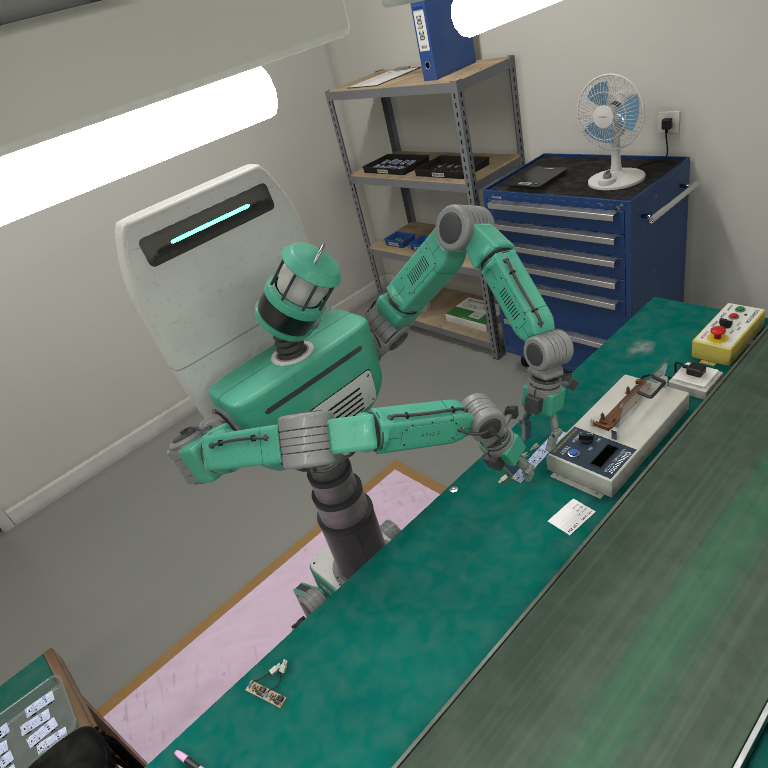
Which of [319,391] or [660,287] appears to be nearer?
[319,391]

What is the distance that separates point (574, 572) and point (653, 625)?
173 mm

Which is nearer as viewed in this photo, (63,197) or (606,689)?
(63,197)

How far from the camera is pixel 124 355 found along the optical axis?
3222mm

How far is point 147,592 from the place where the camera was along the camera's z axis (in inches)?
98.66

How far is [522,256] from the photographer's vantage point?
267.9cm

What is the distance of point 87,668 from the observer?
7.438ft

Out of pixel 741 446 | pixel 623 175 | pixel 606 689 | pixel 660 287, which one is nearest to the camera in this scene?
pixel 606 689

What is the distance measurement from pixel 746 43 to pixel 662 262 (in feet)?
2.59

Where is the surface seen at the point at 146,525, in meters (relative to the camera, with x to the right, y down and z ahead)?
(-1.113, 0.663, 2.849)

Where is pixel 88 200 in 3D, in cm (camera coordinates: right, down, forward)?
(-140.7, -87.4, 289.5)

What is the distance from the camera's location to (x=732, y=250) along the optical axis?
2.48 metres

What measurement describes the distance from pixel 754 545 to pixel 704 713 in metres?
0.37

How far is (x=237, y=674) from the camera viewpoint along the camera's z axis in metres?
2.10

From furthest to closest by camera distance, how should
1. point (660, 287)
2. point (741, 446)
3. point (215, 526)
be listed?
point (215, 526), point (660, 287), point (741, 446)

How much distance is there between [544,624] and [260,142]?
304.9cm

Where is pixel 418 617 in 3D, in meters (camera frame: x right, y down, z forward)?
(0.071, 0.483, 1.258)

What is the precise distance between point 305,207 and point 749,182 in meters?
2.36

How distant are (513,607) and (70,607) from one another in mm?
2102

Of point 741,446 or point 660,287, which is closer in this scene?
point 741,446

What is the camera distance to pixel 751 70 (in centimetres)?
209.9

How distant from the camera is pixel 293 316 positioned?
126.2 cm

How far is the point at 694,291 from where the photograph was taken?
269.1 cm
